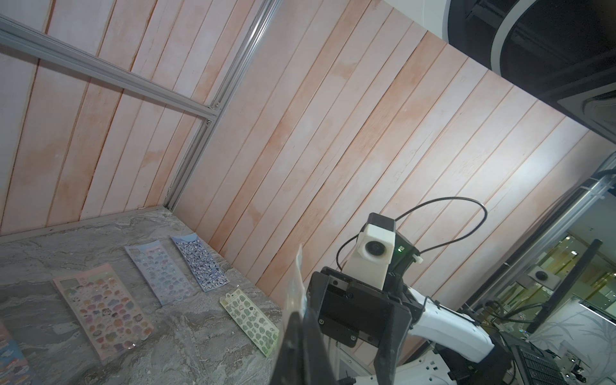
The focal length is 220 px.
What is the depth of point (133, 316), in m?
0.451
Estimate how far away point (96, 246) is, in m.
0.522
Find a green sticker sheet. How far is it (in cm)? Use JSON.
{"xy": [247, 314], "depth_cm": 62.9}
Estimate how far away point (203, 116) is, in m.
0.695
